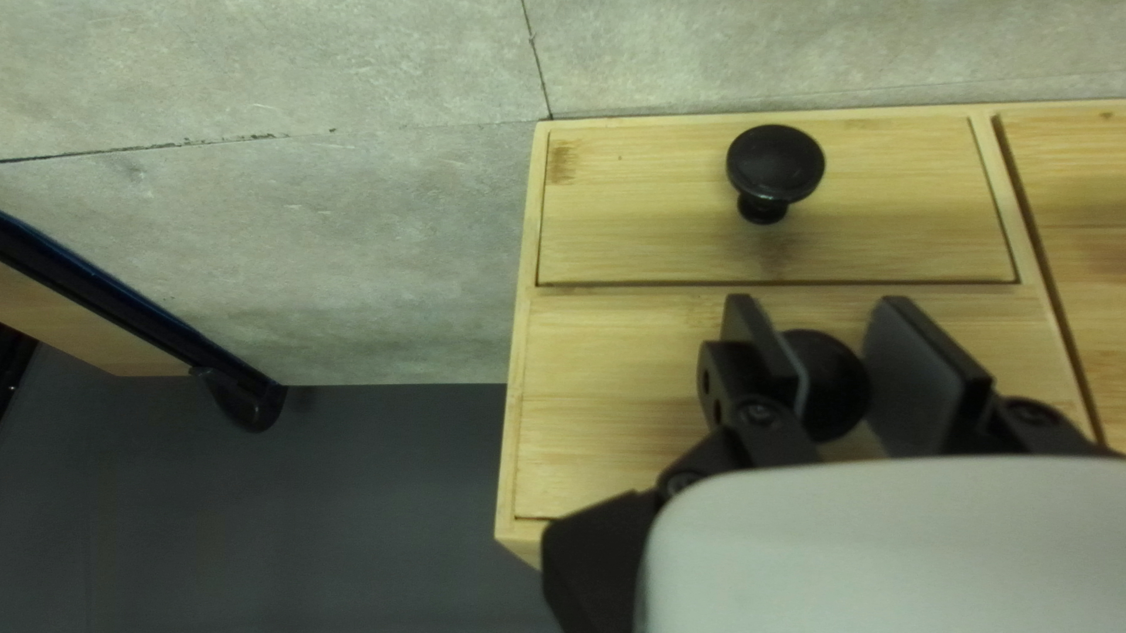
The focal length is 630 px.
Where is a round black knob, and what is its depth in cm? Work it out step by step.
Location: (776, 159)
Endpoints: (740, 194), (808, 135)
Size in the image = sqrt((808 - 740)**2 + (194 - 135)**2) = 90 px
Real size ~ 2.9 cm
Distance from the camera = focal length * real size / size in the image = 630 * 2.9 / 90 = 20.3 cm
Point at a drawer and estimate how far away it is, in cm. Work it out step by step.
Location: (897, 223)
Endpoints: (542, 200), (992, 197)
Size in the image = sqrt((992 - 542)**2 + (200 - 197)**2) = 450 px
Real size ~ 15.4 cm
Distance from the camera = focal length * real size / size in the image = 630 * 15.4 / 450 = 21.6 cm
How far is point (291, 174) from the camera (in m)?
0.296
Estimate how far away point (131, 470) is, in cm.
61.5
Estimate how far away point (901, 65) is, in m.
0.222
